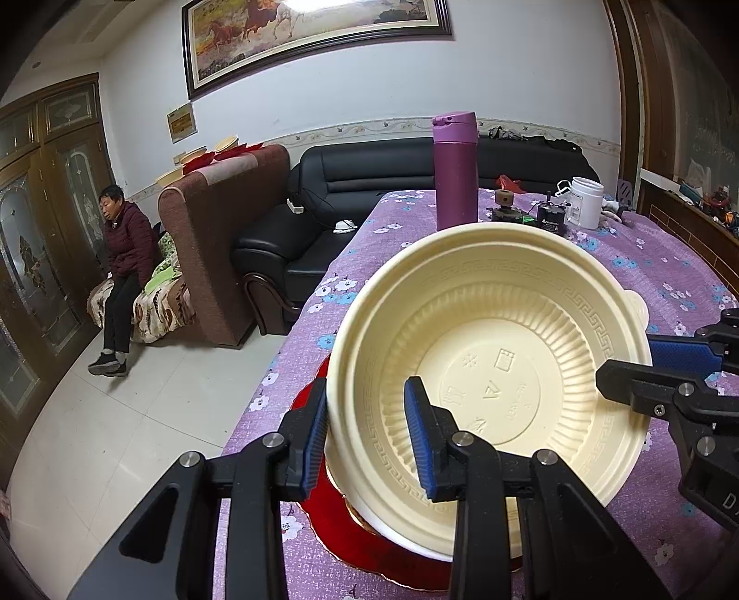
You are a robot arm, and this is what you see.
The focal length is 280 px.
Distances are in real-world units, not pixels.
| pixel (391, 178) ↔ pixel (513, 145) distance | 75 cm. |
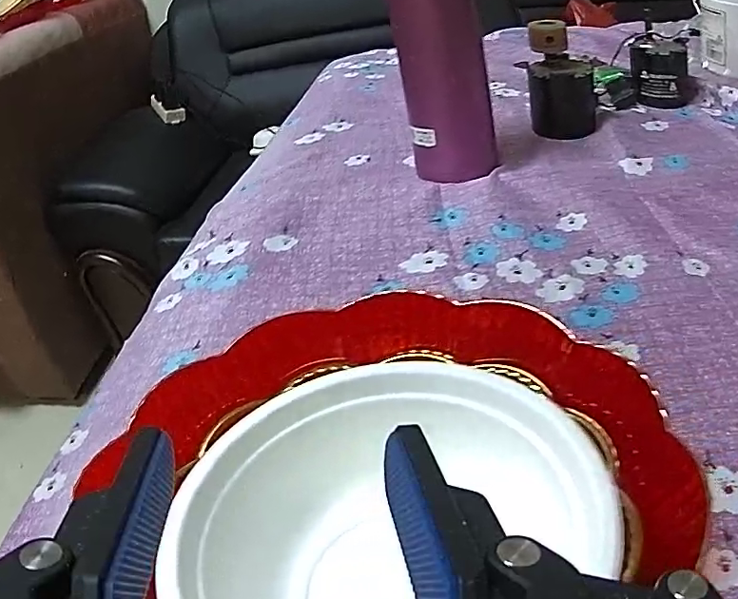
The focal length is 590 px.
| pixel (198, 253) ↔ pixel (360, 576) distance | 26 cm. |
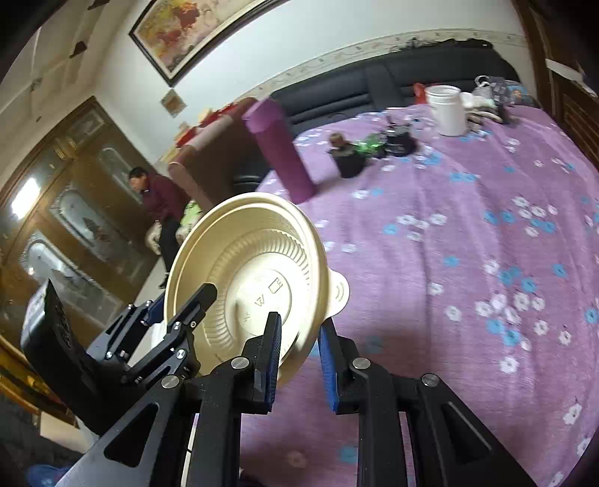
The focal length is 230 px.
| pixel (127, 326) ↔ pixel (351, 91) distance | 160 cm. |
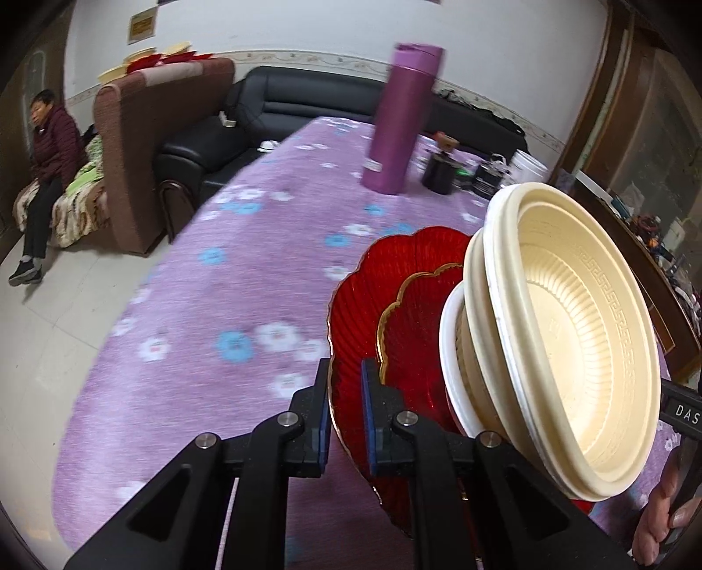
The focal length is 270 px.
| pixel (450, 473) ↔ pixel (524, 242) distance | 12 cm. |
